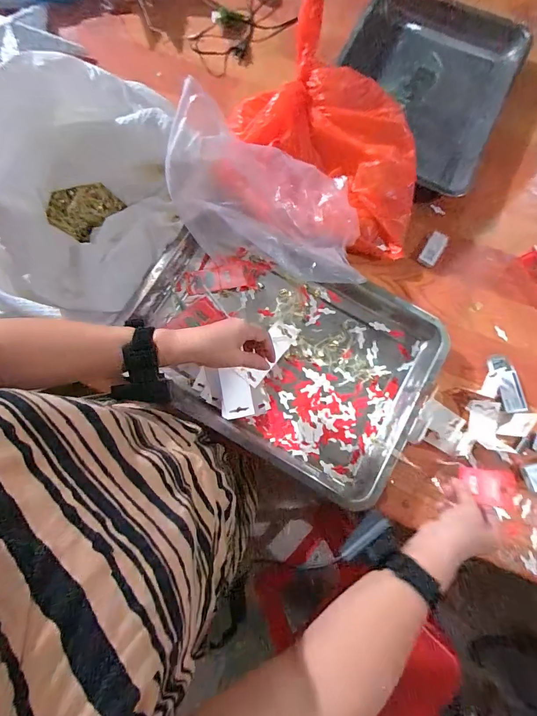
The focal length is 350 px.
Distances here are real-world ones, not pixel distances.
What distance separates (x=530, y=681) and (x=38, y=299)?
1519 mm

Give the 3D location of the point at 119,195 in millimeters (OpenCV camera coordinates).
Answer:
(-255, -278, 600)

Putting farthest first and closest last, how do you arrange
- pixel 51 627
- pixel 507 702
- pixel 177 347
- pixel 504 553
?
pixel 507 702
pixel 504 553
pixel 177 347
pixel 51 627

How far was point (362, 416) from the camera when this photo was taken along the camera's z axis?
589mm

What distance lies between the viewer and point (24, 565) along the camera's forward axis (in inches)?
7.56

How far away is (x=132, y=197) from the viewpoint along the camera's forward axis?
1.987ft

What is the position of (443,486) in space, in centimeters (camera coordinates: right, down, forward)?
(24.2, 17.7, 48.4)

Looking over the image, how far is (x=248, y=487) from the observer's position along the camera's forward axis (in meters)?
0.68

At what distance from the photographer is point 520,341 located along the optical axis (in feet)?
2.05

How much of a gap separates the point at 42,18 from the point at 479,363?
112.4 centimetres

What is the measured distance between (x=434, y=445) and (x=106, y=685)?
53.7 centimetres

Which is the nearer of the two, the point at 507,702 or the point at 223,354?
the point at 223,354

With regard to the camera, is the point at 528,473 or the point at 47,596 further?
the point at 528,473

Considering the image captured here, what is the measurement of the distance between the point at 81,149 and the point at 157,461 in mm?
488

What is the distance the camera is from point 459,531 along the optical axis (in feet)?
1.30

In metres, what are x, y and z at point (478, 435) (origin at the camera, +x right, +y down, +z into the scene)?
(0.346, 0.127, 0.576)

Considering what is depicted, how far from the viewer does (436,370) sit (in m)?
0.57

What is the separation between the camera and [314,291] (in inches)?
24.86

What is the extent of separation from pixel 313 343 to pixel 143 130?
42.4 centimetres

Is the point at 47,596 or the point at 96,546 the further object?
the point at 96,546

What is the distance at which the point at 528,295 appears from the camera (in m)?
0.64

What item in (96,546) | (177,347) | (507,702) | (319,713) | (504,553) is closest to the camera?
(96,546)

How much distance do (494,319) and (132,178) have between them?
26.70 inches
